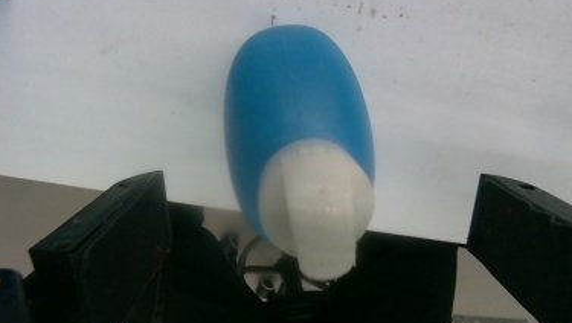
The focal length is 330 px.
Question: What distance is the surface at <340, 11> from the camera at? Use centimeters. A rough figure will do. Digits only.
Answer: 24

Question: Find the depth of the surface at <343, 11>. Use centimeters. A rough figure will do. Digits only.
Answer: 24

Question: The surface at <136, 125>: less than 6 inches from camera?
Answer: no

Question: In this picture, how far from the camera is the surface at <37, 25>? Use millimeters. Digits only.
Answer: 223

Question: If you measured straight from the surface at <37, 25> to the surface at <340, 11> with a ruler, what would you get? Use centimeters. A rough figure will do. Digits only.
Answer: 21

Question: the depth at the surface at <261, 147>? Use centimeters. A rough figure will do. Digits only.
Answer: 10

